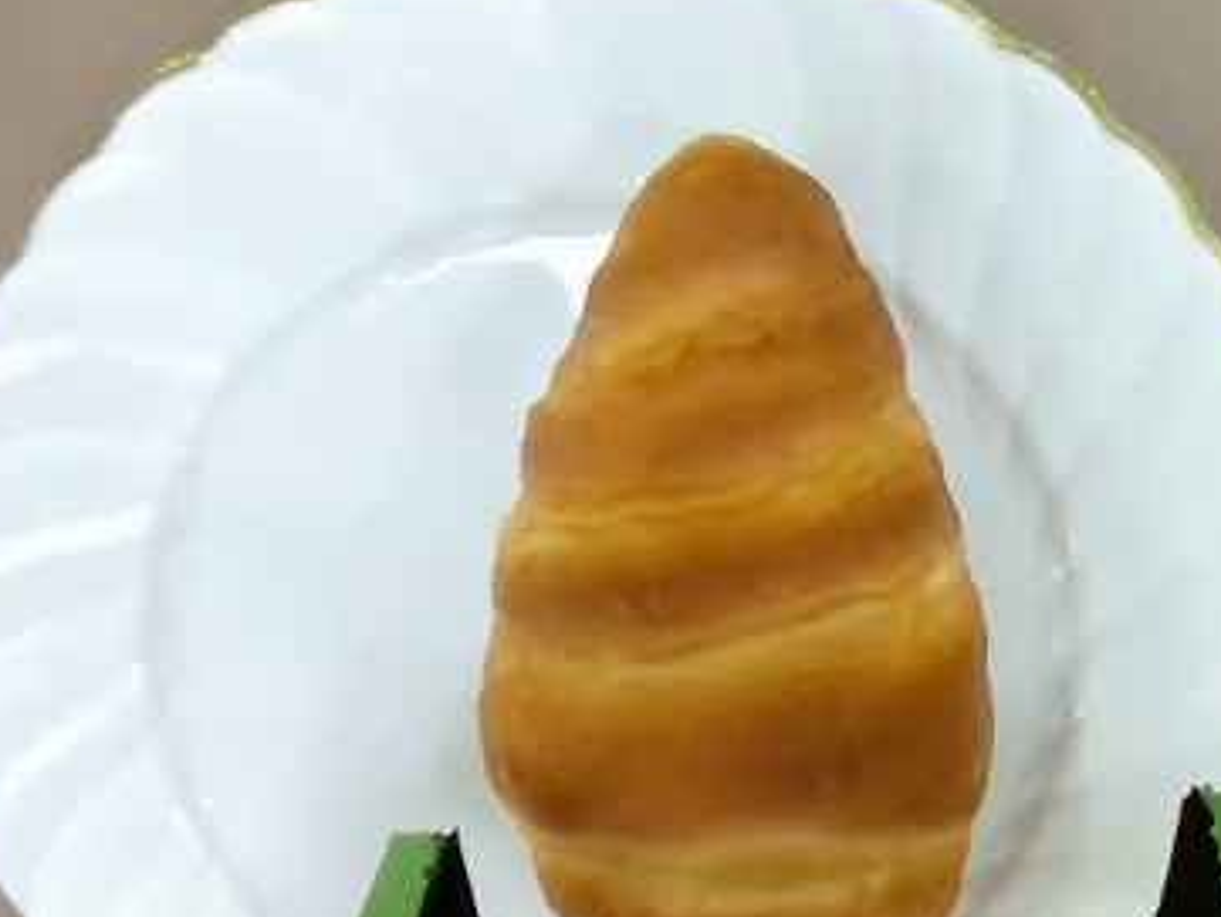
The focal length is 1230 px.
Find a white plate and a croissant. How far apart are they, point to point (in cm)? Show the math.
White plate: pixel (272, 333), depth ~ 16.7 cm
Croissant: pixel (739, 685), depth ~ 14.3 cm
Difference across the image ~ 8.1 cm
Depth difference = 16.7 - 14.3 = 2.4 cm
Distance = sqrt(difference across the image**2 + depth difference**2) = sqrt(8.1**2 + 2.4**2) = 8.4 cm
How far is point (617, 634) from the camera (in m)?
0.15
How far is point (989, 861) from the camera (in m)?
0.19
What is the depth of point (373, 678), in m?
0.18
